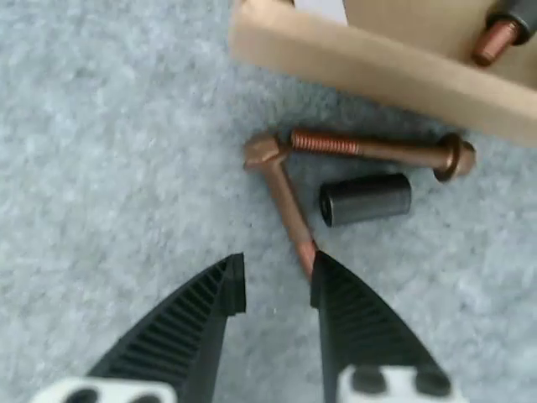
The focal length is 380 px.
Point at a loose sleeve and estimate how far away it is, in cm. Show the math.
Location: (365, 199)
Edge pixels: (320, 206), (411, 190)
Span in the image = sqrt((411 - 320)^2 + (206 - 190)^2) = 92 px
Physical span ≈ 3.7 cm
Depth = focal length * physical span / span in the image = 380 * 3.7 / 92 = 15.3 cm
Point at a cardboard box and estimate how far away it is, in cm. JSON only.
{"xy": [377, 70], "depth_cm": 9.8}
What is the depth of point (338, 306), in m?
0.103
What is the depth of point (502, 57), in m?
0.159
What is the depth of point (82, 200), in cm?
15.3
